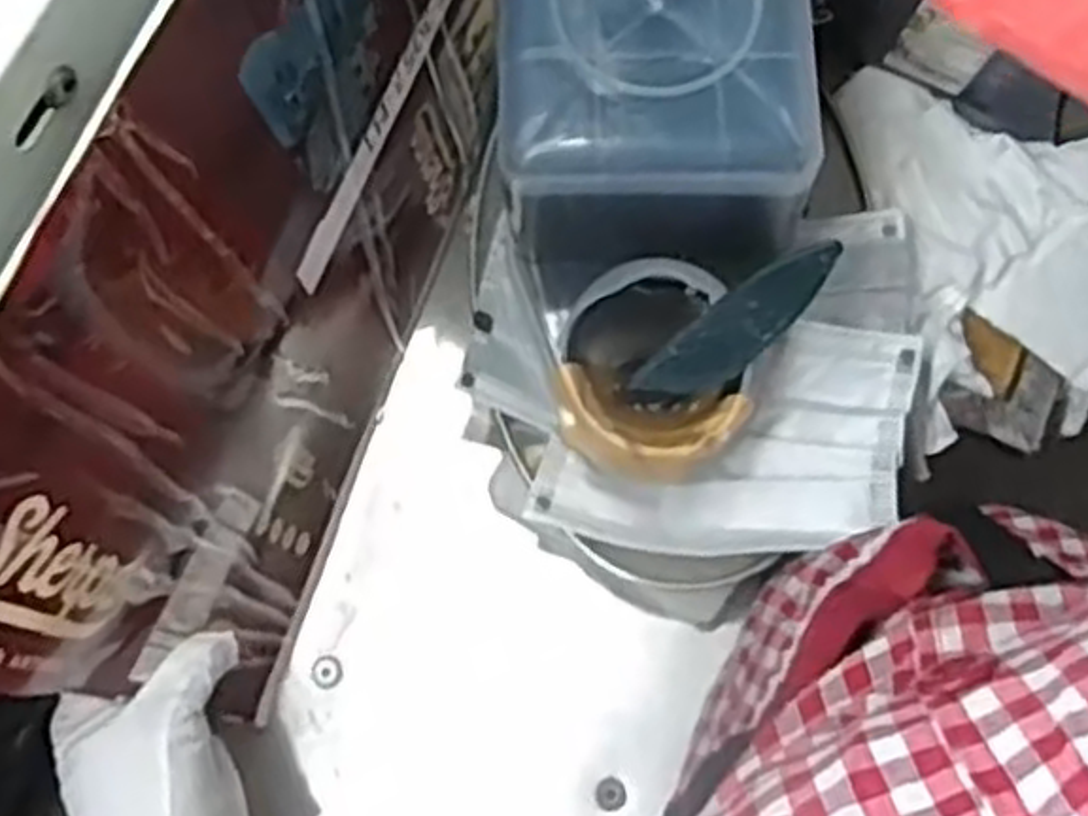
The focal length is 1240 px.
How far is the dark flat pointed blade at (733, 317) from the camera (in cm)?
53.8
